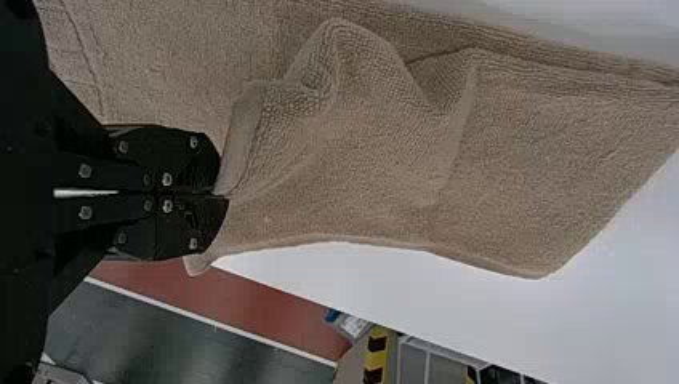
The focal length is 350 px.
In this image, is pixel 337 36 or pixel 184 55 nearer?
pixel 337 36

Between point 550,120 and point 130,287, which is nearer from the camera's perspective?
point 550,120

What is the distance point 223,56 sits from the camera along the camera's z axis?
24.6 centimetres

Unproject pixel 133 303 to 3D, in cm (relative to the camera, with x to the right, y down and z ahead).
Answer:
(-167.2, 89.5, 273.4)

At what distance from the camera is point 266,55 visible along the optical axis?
0.239 meters

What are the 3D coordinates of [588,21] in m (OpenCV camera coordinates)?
(0.135, -0.094, 0.191)

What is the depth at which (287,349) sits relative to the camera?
9.150 ft

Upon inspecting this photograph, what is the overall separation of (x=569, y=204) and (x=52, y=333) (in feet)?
16.815

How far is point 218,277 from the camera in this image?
2.172 metres

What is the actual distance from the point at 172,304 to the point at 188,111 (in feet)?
9.134

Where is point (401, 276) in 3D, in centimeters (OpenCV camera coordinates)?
(6.3, 9.5, 38.7)

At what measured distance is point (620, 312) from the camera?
35.8cm

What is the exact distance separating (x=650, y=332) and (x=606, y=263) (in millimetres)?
136

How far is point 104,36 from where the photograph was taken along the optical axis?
252 mm

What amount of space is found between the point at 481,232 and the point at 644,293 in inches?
7.57

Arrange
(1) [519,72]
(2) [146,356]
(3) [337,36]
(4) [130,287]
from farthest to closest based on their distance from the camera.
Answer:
(2) [146,356], (4) [130,287], (1) [519,72], (3) [337,36]

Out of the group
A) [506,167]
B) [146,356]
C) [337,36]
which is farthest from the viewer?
[146,356]

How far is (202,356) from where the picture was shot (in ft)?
10.913

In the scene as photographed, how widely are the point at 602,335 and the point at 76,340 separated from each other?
492.4 centimetres

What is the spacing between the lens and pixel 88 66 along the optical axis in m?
0.274

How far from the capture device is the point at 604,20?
18.9 centimetres

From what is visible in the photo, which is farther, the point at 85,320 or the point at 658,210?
the point at 85,320

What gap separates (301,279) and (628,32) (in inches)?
14.72
